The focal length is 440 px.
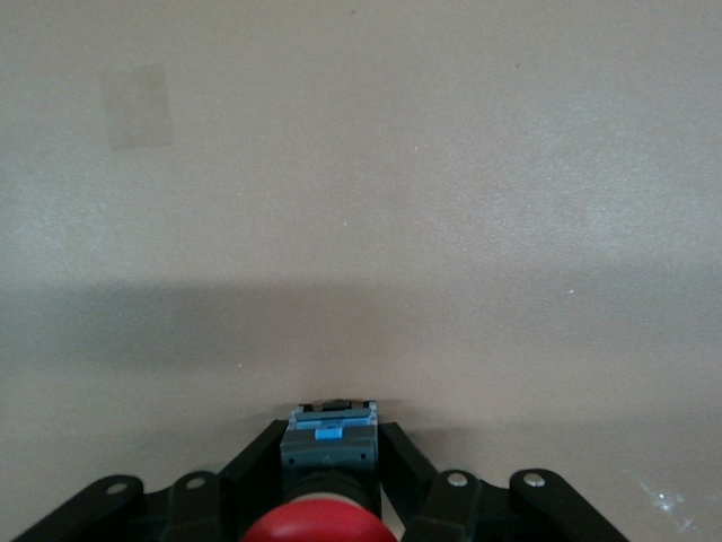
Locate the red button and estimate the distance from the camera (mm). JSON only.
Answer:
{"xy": [318, 525], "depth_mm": 91}

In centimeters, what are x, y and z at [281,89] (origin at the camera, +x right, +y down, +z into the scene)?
(-3.0, -6.7, 15.7)

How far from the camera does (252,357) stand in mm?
161

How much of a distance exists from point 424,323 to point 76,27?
0.165 m

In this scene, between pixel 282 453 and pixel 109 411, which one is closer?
pixel 282 453

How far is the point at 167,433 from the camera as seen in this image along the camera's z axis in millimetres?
162

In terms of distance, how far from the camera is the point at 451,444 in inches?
6.39

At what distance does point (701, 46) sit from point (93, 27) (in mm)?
220

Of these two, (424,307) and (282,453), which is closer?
(282,453)

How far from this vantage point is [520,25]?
0.157 m

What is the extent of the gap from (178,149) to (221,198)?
0.023 m

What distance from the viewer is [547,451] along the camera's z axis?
0.163 meters

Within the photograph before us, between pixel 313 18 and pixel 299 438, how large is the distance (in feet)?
0.470

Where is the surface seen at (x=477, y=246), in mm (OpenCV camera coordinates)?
(41, -11, 160)

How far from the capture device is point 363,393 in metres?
0.162

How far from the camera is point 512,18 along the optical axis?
0.157 metres

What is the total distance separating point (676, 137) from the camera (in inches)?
6.24
